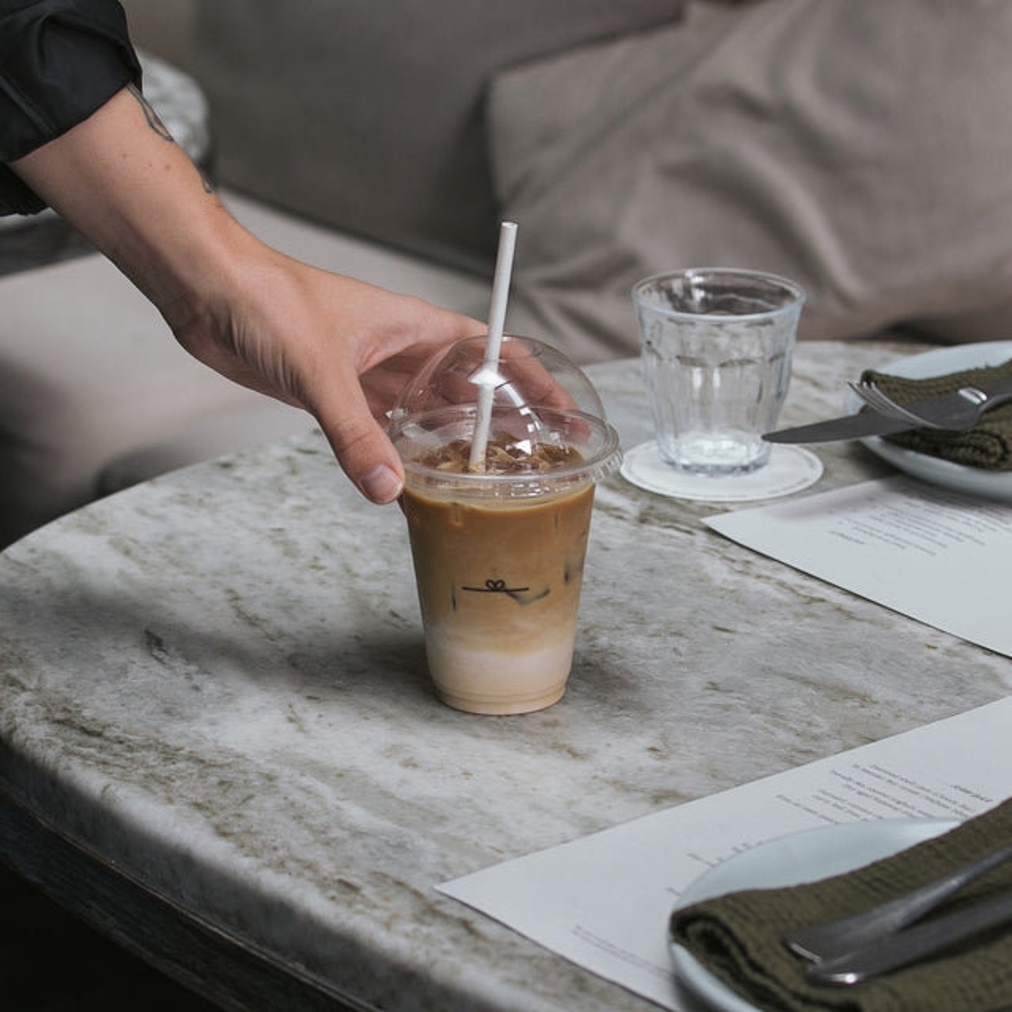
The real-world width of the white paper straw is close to 6 mm.
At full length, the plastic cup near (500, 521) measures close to 148 mm.
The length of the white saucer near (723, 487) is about 99 mm.
